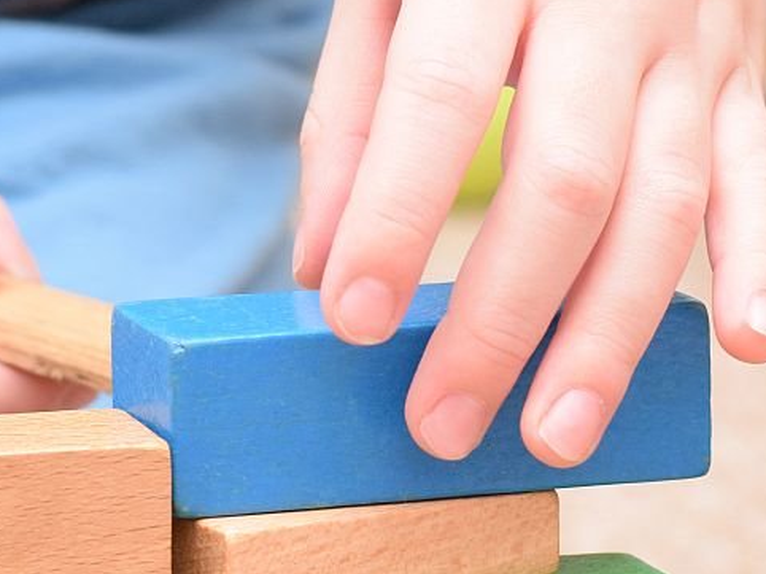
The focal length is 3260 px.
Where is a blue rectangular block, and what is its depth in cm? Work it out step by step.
Position in the image: (350, 407)
Opposite edges: (116, 393), (707, 428)
Span in pixels = √((707 − 116)² + (428 − 393)²) = 592 px
Real span ≈ 8.2 cm
Distance = focal length × real span ÷ span in pixels = 3260 × 8.2 ÷ 592 = 45.2 cm
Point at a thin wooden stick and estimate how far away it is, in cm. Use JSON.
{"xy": [5, 320], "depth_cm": 54.8}
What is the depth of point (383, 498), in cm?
45.5
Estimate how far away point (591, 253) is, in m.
0.460
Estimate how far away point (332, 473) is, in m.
0.451
